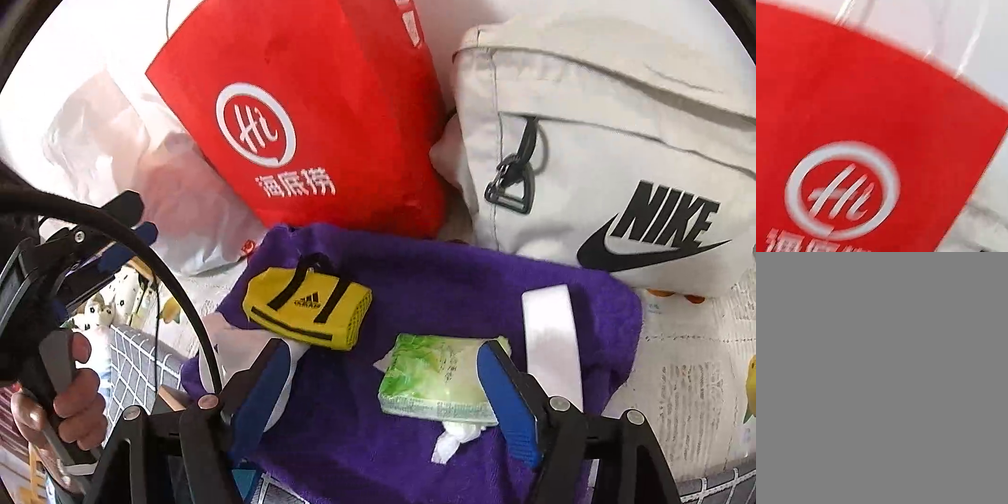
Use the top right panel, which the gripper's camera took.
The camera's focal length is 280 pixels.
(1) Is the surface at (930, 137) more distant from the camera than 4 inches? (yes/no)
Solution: yes
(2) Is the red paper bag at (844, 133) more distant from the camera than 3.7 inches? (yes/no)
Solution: yes
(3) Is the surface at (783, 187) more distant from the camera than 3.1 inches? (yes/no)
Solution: yes
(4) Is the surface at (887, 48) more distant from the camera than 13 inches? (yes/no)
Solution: no
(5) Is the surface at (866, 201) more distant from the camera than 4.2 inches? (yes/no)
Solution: yes
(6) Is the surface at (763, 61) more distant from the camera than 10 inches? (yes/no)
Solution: no
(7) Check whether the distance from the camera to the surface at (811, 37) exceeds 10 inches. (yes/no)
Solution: no
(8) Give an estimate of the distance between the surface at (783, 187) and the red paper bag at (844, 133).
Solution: They're about 2.4 inches apart.
